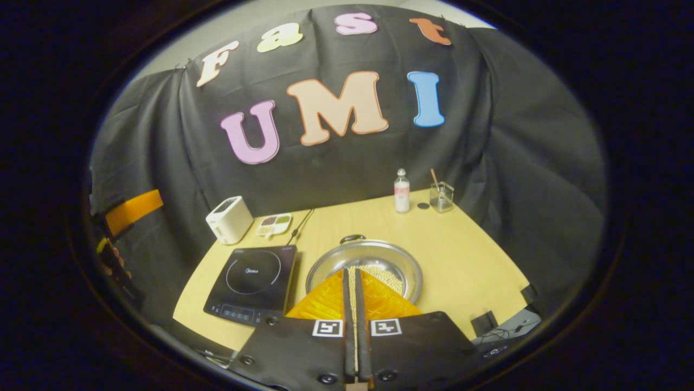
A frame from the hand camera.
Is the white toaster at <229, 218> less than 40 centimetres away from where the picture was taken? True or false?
false
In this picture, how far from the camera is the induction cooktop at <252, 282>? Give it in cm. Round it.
around 38 centimetres
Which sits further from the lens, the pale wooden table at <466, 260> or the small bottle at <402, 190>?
the small bottle
